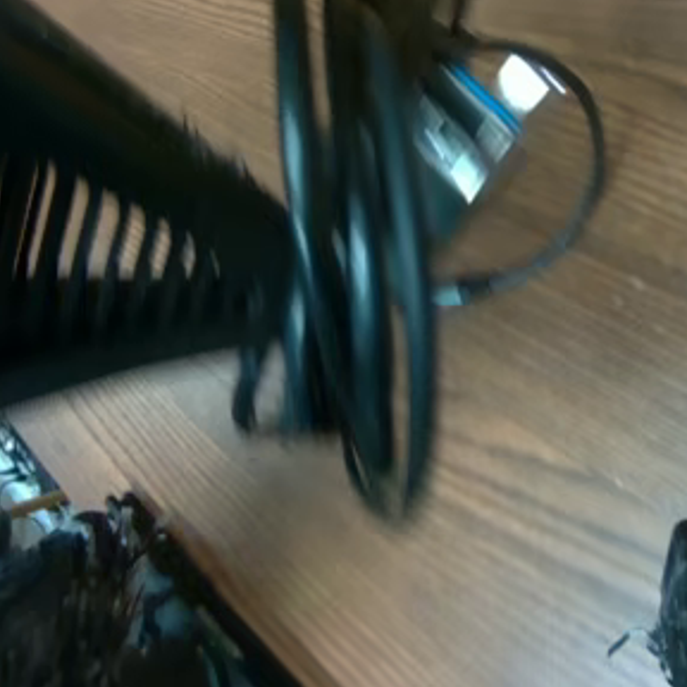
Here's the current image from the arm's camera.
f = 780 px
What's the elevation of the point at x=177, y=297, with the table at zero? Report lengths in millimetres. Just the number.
221
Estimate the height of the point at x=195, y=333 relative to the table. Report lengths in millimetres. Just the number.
219
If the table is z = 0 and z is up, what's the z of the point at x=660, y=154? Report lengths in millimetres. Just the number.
0
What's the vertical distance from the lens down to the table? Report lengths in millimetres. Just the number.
293
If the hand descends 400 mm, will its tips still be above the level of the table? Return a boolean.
false
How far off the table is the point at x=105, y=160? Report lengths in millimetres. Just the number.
241
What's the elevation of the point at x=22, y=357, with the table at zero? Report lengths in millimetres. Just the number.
244
